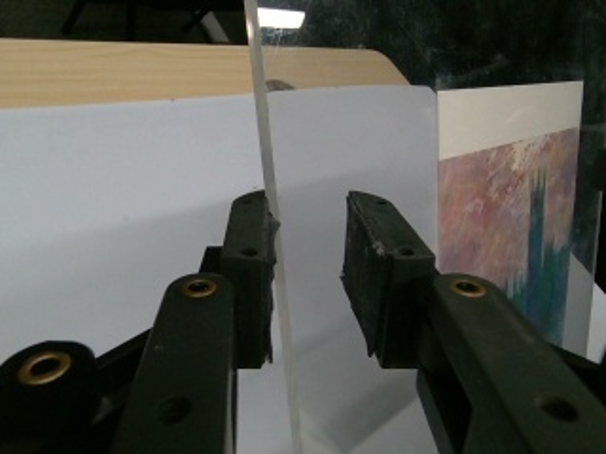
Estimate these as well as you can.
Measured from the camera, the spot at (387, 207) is 106 mm away.
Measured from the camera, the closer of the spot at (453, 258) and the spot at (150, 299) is the spot at (453, 258).
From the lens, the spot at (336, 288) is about 126 mm away.
